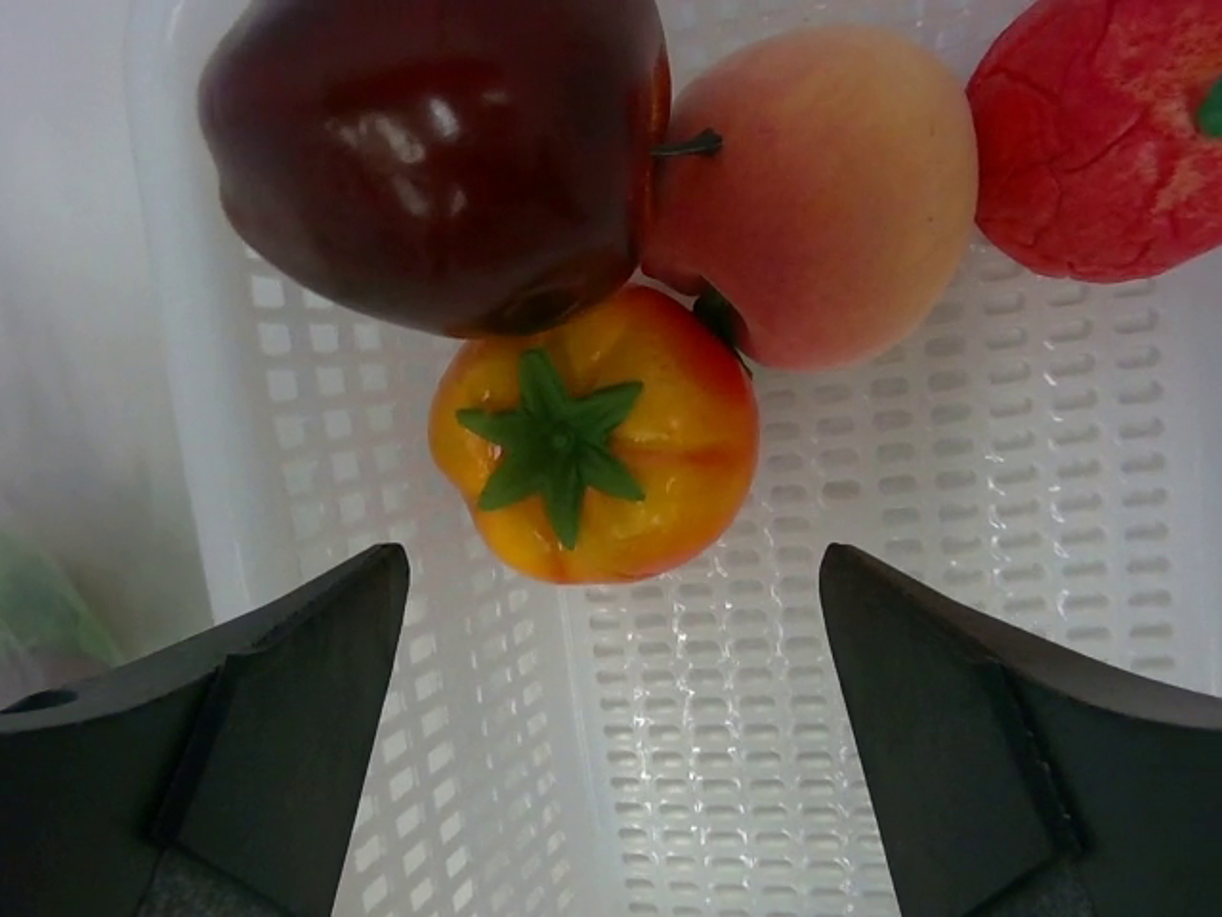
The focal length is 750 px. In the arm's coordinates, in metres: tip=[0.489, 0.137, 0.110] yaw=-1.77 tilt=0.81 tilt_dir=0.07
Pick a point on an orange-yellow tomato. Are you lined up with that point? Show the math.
Orange-yellow tomato: pixel (680, 434)
Where the gripper would land, going straight down: (636, 544)
Offset right in the image ≈ 0.010 m
Offset up in the image ≈ 0.025 m
Image right, in the arm's axes = (cos(yaw), sin(yaw)) = (cos(-1.77), sin(-1.77)) = (-0.198, -0.980)
Image up, in the arm's axes = (-sin(yaw), cos(yaw)) = (0.980, -0.198)
Move = offset right × image right + offset up × image up = 0.010 × (-0.198, -0.980) + 0.025 × (0.980, -0.198) = (0.023, -0.015) m
Target = tip + move = (0.489, 0.137) + (0.023, -0.015) = (0.512, 0.122) m
Distance to move = √(0.023² + (-0.015)²) = 0.027 m
Lined up (within 0.02 m)? 0.027 ≥ 0.02, so no
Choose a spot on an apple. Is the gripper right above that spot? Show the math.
Apple: pixel (440, 163)
Where the gripper would land, going straight down: (636, 544)
Offset right in the image ≈ -0.018 m
Offset up in the image ≈ 0.069 m
Image right, in the arm's axes = (cos(yaw), sin(yaw)) = (cos(-1.77), sin(-1.77)) = (-0.198, -0.980)
Image up, in the arm's axes = (-sin(yaw), cos(yaw)) = (0.980, -0.198)
Move = offset right × image right + offset up × image up = -0.018 × (-0.198, -0.980) + 0.069 × (0.980, -0.198) = (0.071, 0.004) m
Target = tip + move = (0.489, 0.137) + (0.071, 0.004) = (0.560, 0.141) m
Distance to move = √(0.071² + 0.004²) = 0.071 m
Lined up (within 0.02 m)? 0.071 ≥ 0.02, so no
